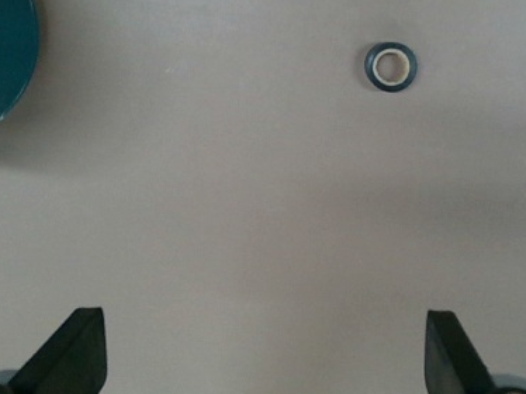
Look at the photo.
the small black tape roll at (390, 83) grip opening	5.5 cm
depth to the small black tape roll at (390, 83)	58.1 cm
